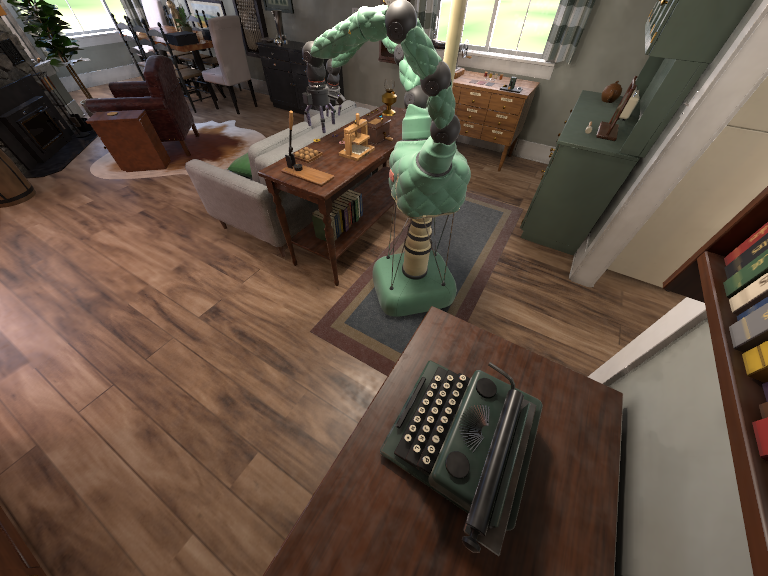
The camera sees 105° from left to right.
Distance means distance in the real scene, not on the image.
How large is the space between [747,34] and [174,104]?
4411 millimetres

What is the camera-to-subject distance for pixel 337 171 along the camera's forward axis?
1.735 m

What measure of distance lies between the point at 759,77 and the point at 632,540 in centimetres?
185.1

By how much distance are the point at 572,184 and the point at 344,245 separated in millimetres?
1697

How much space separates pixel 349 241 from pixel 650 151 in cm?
196.4

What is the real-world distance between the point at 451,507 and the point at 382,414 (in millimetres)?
262

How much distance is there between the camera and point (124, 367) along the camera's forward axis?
1707 mm

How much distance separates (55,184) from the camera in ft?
9.880

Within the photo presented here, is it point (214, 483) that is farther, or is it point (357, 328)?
point (357, 328)

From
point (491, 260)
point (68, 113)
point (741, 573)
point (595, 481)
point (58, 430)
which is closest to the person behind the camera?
point (741, 573)

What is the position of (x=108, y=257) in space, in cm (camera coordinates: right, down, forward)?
(-218.0, -24.1, 231.4)

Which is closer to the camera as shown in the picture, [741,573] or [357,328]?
[741,573]

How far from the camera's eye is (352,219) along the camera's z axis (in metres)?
2.230

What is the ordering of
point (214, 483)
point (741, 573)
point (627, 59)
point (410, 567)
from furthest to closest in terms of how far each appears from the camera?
point (627, 59)
point (214, 483)
point (410, 567)
point (741, 573)

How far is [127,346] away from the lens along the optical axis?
70.79 inches

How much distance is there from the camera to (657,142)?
1726mm

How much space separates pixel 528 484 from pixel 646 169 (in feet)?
6.022

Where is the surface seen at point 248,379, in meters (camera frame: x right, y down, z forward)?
(-0.776, 0.524, 1.674)

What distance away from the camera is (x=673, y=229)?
190.5 centimetres

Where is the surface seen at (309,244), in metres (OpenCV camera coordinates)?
(-0.531, -0.310, 2.086)

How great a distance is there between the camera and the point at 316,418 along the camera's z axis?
5.055ft

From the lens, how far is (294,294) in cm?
210.1
